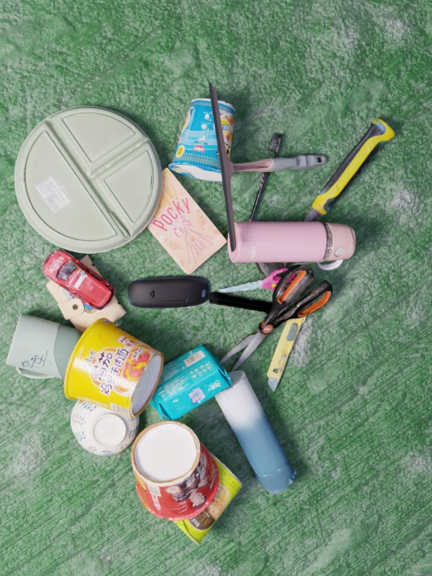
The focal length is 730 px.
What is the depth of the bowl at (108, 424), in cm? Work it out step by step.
Opposite edges: (70, 415), (136, 435)
Physical size across the line of sight ≈ 11.1 cm
Apparent size = √((136 − 70)² + (435 − 415)²) = 69 px
Distance = focal length × physical size ÷ apparent size = 730 × 11.1 ÷ 69 = 117.4 cm
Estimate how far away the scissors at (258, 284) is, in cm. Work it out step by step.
Opposite edges: (219, 292), (289, 268)
Physical size across the line of sight ≈ 12.1 cm
Apparent size = √((289 − 219)² + (292 − 268)²) = 74 px
Distance = focal length × physical size ÷ apparent size = 730 × 12.1 ÷ 74 = 119.4 cm
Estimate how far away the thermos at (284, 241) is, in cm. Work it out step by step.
Opposite edges: (233, 241), (355, 241)
Physical size across the line of sight ≈ 19.6 cm
Apparent size = 355 − 233 = 122 px
Distance = focal length × physical size ÷ apparent size = 730 × 19.6 ÷ 122 = 117.3 cm
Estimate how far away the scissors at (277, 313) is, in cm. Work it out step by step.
Opposite edges: (220, 361), (328, 281)
Physical size across the line of sight ≈ 22.2 cm
Apparent size = √((328 − 220)² + (361 − 281)²) = 134 px
Distance = focal length × physical size ÷ apparent size = 730 × 22.2 ÷ 134 = 120.9 cm
